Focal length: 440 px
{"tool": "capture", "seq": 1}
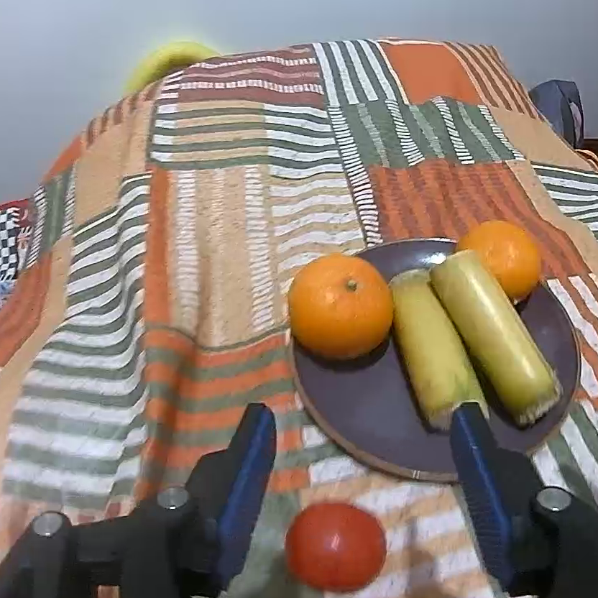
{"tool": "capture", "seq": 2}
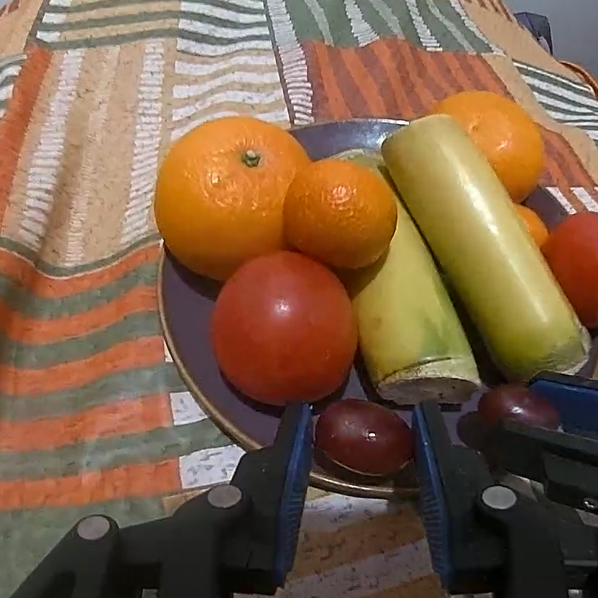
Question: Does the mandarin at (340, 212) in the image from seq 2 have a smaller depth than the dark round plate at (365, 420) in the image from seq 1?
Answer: yep

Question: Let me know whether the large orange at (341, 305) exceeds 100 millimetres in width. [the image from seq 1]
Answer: nope

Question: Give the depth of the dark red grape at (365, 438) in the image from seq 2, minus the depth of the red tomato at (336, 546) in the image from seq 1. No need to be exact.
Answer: -57 millimetres

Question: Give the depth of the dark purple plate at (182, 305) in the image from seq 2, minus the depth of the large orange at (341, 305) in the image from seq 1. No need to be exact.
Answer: -100 millimetres

